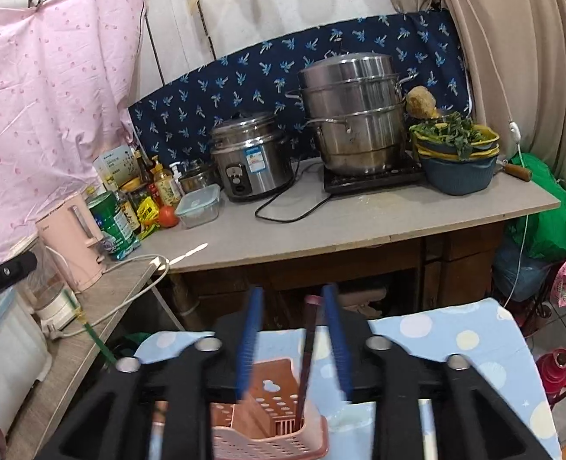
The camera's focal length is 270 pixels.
Operator: Which is nearer to us in this shot, the point at (282,351) or the blue spotted cloth at (463,342)?
Robot: the blue spotted cloth at (463,342)
Operator: Checking: how far is the point at (331,223) from my camera right now? I need it in millimeters.
Robot: 609 millimeters
Operator: The point at (300,145) nearer to the lens than the point at (394,131)?
Robot: nope
Operator: How far apart, point to point, are the blue spotted cloth at (463,342) and the point at (192,135)? I need it in millimeters.
Robot: 1172 millimeters
Operator: Give the depth of the point at (300,258) relative to the camera. I need it in millimeters.
Robot: 667 millimeters
